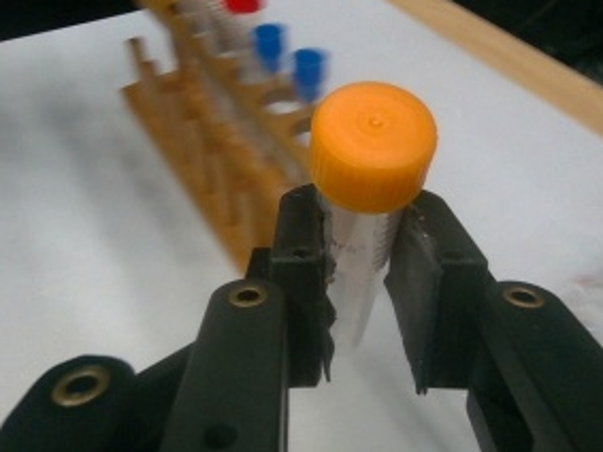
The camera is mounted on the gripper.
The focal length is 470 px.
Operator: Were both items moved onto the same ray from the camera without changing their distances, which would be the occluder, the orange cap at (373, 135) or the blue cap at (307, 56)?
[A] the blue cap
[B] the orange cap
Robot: B
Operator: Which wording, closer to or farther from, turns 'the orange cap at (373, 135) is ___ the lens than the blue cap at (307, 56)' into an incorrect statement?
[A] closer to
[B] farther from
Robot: B
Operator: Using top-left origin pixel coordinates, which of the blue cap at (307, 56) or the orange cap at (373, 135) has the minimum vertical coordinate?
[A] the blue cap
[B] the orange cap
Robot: A
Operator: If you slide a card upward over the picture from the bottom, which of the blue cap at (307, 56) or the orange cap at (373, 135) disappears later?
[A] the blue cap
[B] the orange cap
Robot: A
